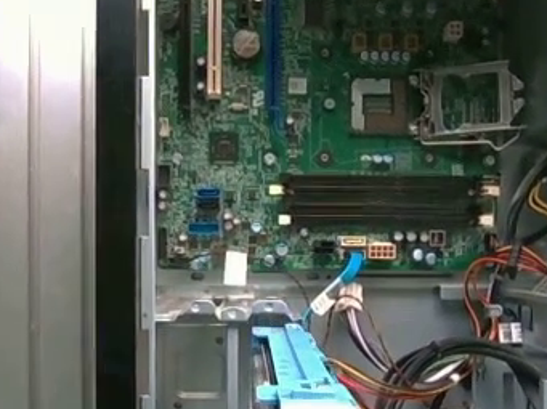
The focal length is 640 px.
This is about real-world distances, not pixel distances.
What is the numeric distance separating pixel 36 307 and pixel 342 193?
239 millimetres

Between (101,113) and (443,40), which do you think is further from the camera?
(443,40)

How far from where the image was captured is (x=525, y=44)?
0.439m

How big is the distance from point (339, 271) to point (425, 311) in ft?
0.234

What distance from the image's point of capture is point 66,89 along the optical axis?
471 millimetres

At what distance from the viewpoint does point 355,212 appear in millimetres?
450

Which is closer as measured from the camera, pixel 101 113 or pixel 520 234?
pixel 101 113

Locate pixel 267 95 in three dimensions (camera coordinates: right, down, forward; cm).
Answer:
(-0.5, -7.7, 45.7)

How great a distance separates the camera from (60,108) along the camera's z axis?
47.0cm

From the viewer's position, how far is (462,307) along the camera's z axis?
0.465 m

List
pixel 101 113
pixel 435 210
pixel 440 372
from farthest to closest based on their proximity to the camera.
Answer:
pixel 435 210 → pixel 440 372 → pixel 101 113

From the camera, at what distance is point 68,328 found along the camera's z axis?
1.506ft

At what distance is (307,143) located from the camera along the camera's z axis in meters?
0.457

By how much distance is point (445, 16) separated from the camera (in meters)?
0.465

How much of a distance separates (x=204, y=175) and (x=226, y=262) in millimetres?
77

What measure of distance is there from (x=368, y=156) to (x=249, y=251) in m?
0.108

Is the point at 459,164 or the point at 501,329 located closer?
the point at 501,329

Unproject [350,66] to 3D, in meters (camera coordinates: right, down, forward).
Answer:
(0.055, -0.098, 0.462)

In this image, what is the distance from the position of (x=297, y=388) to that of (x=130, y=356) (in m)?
0.140

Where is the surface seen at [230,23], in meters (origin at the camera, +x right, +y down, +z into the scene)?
(-0.031, -0.128, 0.459)

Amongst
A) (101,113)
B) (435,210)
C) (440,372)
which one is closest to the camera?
(101,113)

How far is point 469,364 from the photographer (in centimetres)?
41.4

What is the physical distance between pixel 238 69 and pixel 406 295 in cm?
20.4
